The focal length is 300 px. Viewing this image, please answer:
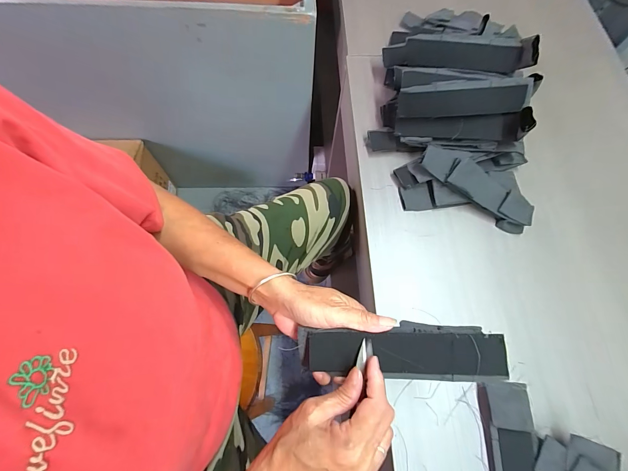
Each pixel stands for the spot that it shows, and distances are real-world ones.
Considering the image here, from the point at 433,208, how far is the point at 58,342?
478 mm

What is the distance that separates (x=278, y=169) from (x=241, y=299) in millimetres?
842

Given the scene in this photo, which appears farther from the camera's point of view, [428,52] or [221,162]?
[221,162]

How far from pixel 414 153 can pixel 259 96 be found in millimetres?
575

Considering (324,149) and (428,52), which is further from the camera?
(324,149)

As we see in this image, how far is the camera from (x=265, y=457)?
0.821ft

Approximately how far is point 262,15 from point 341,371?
72.7cm

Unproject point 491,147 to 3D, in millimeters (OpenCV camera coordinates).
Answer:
(287, -142, 478)

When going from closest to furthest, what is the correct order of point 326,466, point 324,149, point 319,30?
point 326,466 < point 324,149 < point 319,30

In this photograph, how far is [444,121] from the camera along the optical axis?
1.542ft

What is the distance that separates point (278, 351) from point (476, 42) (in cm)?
101.5

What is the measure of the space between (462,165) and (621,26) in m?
1.70

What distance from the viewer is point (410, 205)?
0.48 meters

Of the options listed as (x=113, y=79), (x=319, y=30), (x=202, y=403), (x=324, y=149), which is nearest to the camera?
(x=202, y=403)

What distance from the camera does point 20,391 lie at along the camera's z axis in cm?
15.3

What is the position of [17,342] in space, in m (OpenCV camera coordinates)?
(-0.154, 0.056, 0.155)

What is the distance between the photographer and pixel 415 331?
0.29m

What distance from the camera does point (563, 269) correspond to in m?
0.48

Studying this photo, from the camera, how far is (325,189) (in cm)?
52.7

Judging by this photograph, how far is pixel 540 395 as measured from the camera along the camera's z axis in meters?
0.39

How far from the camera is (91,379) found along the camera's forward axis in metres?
0.19

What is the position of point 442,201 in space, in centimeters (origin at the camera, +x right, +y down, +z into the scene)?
(20.8, -5.4, 47.9)

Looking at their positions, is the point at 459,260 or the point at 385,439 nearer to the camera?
the point at 385,439
